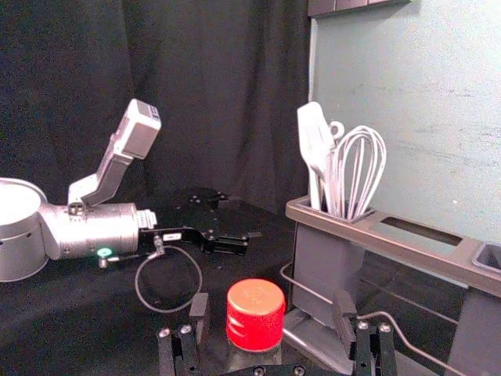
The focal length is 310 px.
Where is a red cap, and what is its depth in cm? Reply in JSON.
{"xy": [256, 314], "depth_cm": 14.4}
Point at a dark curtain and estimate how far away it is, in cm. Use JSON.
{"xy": [212, 94], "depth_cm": 81.8}
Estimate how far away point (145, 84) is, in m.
0.731
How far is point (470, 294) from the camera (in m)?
0.210
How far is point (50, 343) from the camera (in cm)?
34.4
